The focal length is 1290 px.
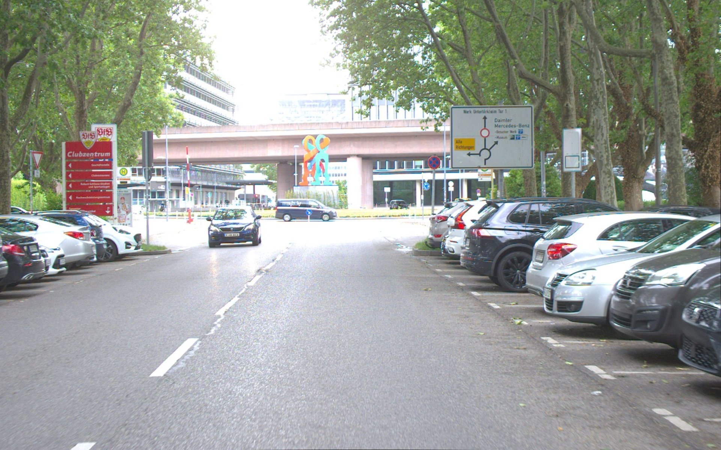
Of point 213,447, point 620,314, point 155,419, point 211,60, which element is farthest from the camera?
point 211,60

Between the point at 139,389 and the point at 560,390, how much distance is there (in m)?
3.48

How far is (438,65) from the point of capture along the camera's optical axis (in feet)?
177

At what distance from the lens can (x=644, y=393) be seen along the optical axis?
1039 centimetres

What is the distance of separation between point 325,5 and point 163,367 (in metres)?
38.3

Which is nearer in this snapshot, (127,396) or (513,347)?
(127,396)

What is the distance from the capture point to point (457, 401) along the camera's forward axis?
1002cm

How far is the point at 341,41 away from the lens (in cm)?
5037

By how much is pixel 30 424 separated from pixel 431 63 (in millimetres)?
52311

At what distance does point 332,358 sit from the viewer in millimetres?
12737

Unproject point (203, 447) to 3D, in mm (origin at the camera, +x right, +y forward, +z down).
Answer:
(-968, 8064, 1418)

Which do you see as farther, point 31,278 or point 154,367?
point 31,278

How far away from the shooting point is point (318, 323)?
16.3m

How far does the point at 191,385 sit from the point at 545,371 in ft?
10.8

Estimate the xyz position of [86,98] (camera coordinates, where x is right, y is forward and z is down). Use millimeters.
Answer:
(-12285, 58292, -5494)

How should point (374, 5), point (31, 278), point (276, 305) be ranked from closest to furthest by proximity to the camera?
1. point (276, 305)
2. point (31, 278)
3. point (374, 5)

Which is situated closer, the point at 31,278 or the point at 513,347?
the point at 513,347

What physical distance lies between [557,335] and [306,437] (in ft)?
23.1

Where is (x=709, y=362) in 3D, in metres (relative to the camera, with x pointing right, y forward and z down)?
(2.80, 10.25, 1.12)

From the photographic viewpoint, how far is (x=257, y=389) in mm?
10601

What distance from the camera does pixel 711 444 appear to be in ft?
27.1

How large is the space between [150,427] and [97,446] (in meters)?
0.74

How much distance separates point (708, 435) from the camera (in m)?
8.58
